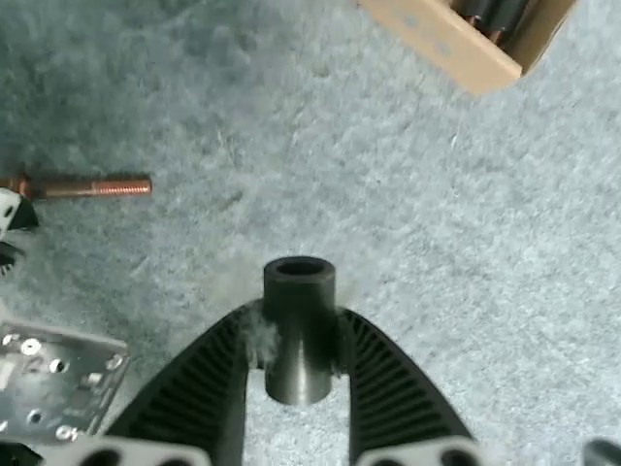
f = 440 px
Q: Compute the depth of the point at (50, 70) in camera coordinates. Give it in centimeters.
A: 23.9
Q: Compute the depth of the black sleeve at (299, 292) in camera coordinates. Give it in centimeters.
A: 11.1
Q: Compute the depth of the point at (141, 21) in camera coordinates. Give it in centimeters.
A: 24.2
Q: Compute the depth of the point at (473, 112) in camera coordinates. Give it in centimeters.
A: 27.5
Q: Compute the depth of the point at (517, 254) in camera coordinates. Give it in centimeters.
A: 29.0
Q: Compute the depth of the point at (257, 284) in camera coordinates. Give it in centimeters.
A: 26.8
